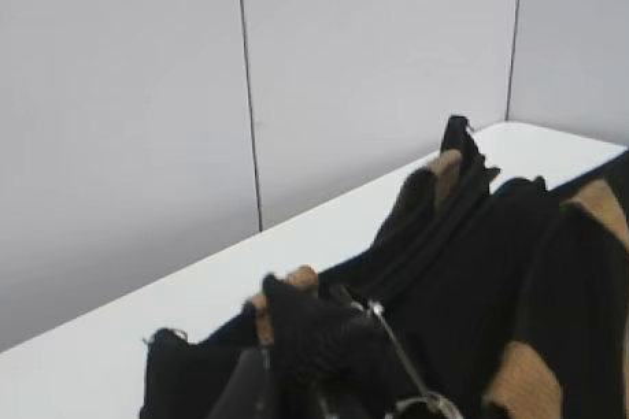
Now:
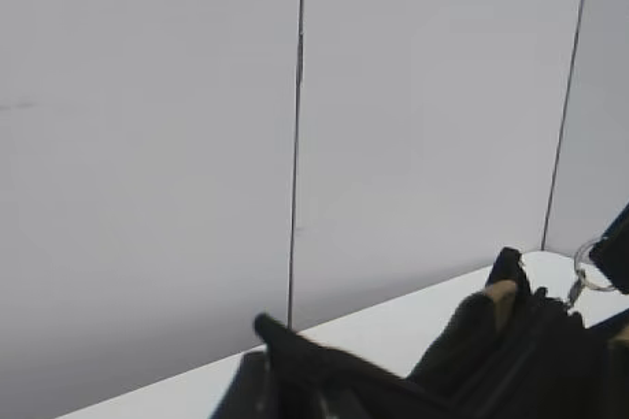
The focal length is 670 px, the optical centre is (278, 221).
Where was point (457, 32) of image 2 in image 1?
out of view
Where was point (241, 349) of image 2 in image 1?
[217, 252]
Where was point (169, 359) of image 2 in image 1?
[142, 268]
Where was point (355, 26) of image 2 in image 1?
out of view
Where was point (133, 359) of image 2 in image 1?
[105, 272]
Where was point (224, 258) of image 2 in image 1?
[184, 160]
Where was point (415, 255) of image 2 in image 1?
[381, 137]
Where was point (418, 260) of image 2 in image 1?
[384, 142]
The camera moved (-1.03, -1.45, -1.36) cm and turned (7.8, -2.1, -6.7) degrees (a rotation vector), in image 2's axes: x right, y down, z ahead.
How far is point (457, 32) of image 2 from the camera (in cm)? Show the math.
Match in image 1: out of view, so can't triangulate
Depth by eye ≈ 70.2 cm
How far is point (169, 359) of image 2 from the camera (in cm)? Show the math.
Match in image 1: (142, 268)
Lens distortion: small
Without the rotation = (142, 268) rotated by (-7.8, 2.1, 6.7) degrees = (155, 345)
Disparity in x = 155 − 169 = -14 px
Pixels from centre = 155 − 278 = -123 px
Depth = (focal length × move right − pixels from centre × move ahead) / disparity = (670 × (-1.03) − (-123) × (-1.36)) / (-14) = (-690.1 − 167.28) / (-14) = -857.38 / (-14) = 61.2 cm
